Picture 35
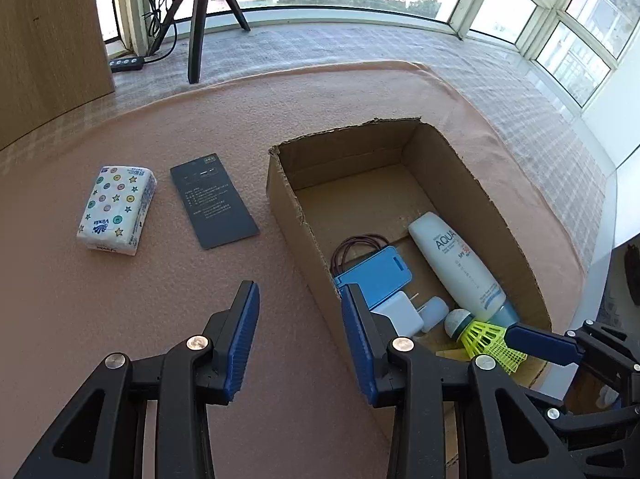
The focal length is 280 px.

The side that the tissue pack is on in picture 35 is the left.
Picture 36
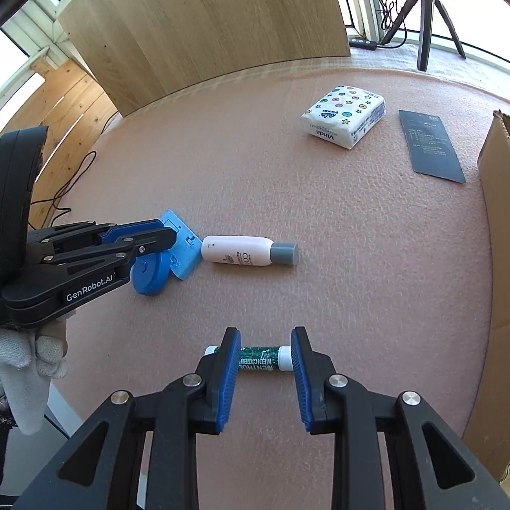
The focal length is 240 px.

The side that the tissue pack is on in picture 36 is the right.
